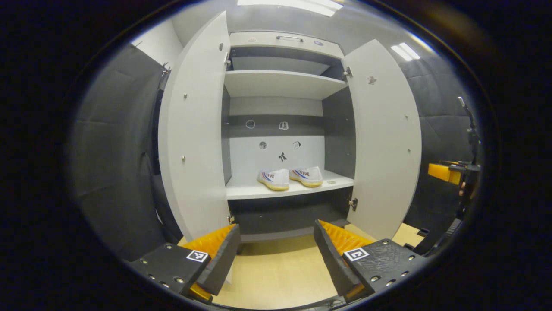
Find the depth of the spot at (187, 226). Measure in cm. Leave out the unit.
14
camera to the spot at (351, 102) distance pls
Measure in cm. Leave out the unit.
43
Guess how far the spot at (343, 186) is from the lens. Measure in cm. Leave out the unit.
44
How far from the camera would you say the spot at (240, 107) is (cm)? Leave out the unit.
57
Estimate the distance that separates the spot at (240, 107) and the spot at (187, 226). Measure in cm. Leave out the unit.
56
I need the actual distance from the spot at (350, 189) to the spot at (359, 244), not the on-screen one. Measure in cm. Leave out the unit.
46
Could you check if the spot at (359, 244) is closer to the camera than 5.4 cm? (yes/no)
no
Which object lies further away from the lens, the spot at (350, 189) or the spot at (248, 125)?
spot at (248, 125)
